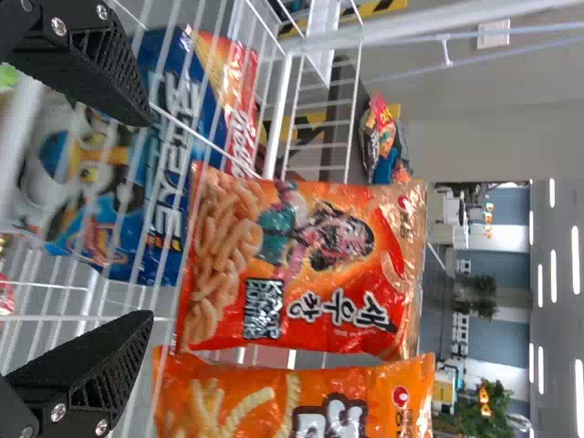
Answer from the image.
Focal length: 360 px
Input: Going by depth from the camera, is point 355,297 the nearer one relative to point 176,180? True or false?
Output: True.
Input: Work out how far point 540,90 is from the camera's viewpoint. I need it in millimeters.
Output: 1309 mm.
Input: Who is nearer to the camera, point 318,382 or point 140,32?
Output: Point 318,382.
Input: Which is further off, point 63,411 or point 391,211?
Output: Point 391,211.
